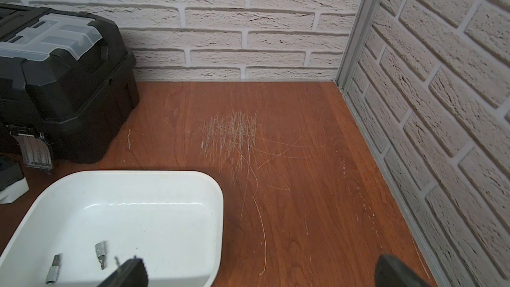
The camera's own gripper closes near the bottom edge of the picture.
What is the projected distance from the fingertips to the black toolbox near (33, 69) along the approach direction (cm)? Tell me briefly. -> 25.8 cm forward.
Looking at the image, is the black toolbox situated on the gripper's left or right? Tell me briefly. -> Left, judging by the image.
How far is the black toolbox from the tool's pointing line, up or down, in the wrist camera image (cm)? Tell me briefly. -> 1.4 cm up.
